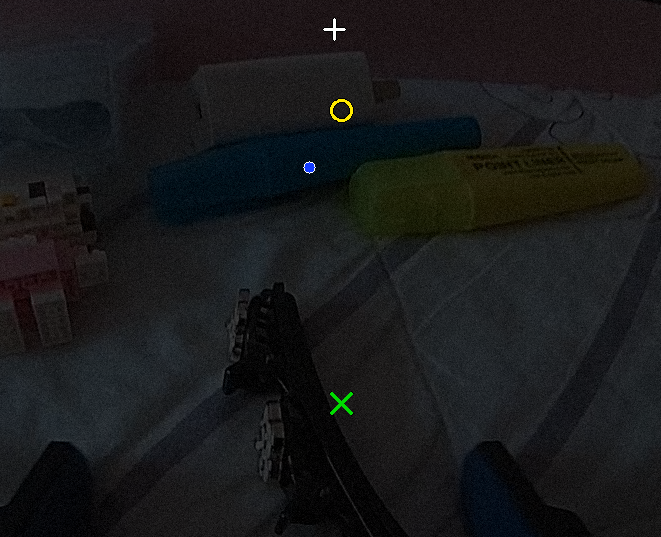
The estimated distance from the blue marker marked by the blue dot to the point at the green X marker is 2.6 inches.
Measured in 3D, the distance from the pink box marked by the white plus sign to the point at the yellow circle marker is 2.5 inches.
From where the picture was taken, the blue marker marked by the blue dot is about 6.4 inches away.
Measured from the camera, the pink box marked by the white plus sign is 8.4 inches away.
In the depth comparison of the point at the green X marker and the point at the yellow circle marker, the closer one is the point at the green X marker.
